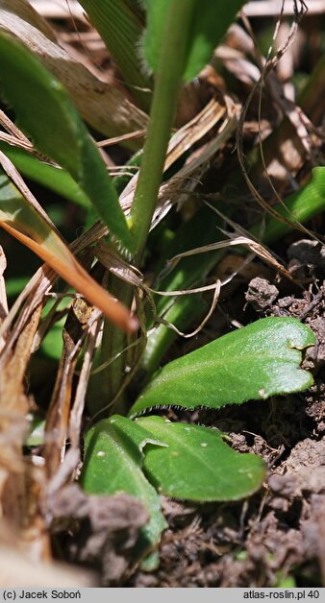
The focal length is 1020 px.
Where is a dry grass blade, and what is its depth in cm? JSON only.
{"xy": [65, 384], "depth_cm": 12.9}
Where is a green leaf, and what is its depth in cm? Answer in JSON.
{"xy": [234, 368], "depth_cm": 13.9}
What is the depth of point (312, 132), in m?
0.167
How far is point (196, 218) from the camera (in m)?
0.164
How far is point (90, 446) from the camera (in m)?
0.135
